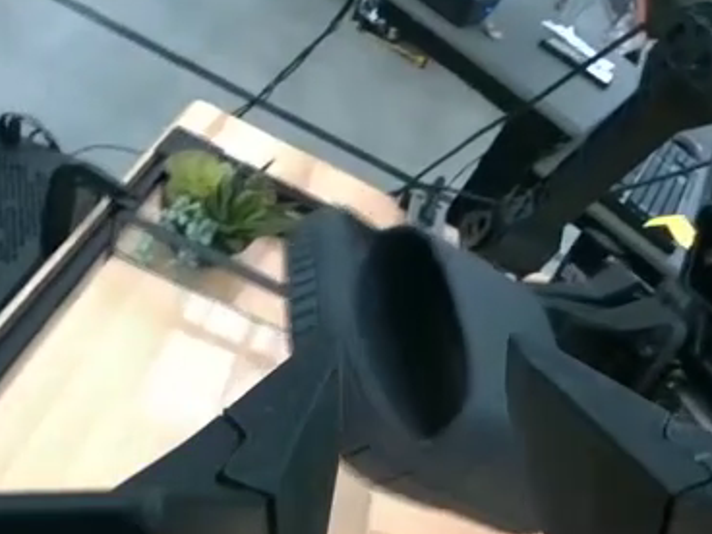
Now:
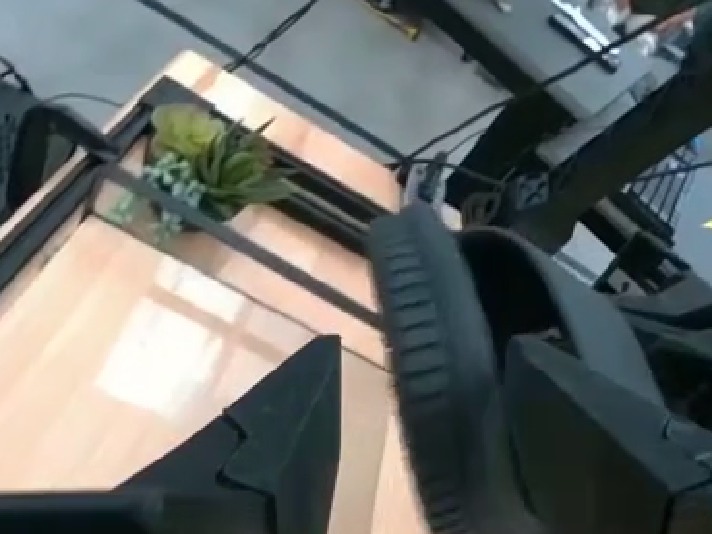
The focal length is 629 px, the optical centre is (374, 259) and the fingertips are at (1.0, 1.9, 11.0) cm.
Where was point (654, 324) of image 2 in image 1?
[573, 304]
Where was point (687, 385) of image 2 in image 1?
[606, 357]
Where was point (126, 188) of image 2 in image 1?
[146, 230]
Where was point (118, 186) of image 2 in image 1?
[139, 229]
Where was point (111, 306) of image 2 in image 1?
[133, 335]
